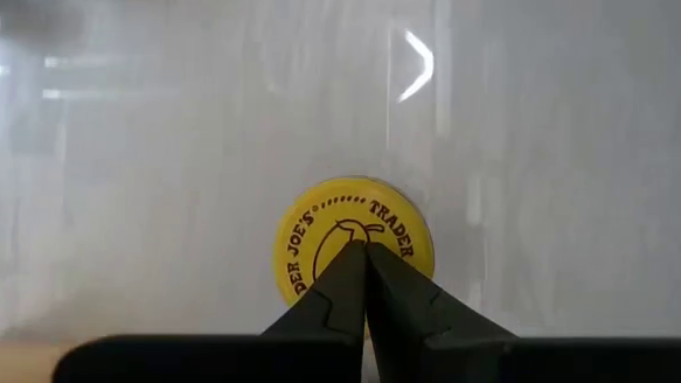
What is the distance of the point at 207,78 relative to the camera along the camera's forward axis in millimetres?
217

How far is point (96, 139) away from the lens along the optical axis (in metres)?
0.22

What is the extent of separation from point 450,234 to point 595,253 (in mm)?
74

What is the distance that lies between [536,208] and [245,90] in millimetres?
171

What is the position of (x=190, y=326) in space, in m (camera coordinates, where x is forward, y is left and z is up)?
(0.218, 0.087, -0.079)

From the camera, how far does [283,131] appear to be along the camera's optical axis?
21.2cm

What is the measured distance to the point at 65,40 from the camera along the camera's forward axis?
0.23 m

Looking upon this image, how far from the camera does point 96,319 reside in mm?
224

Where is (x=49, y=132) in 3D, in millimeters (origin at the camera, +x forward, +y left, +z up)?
(227, 179, 36)

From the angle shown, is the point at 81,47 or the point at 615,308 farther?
the point at 81,47

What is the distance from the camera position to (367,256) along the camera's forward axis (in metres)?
0.09

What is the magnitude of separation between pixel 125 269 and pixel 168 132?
86 mm

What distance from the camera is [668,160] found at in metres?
0.19

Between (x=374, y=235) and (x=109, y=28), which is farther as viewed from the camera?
(x=109, y=28)

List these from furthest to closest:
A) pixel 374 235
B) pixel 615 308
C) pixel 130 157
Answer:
1. pixel 130 157
2. pixel 615 308
3. pixel 374 235

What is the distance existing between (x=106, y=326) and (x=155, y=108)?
0.442ft

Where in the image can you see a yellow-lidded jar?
(344,211)

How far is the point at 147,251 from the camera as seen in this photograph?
22.0cm
